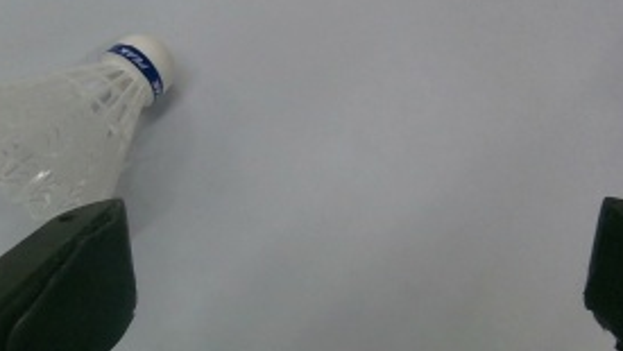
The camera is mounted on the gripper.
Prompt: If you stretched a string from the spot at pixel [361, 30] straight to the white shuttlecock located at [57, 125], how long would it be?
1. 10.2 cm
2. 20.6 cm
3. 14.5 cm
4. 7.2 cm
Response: 3. 14.5 cm

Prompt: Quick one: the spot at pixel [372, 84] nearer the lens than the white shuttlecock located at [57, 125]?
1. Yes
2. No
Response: 2. No

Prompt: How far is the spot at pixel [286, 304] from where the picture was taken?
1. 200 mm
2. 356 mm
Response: 1. 200 mm

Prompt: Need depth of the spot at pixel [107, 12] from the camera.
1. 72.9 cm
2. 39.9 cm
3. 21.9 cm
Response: 3. 21.9 cm

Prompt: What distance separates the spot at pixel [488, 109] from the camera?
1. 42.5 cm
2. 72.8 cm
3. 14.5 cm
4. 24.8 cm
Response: 4. 24.8 cm

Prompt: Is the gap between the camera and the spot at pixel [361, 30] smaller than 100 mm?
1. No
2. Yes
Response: 1. No

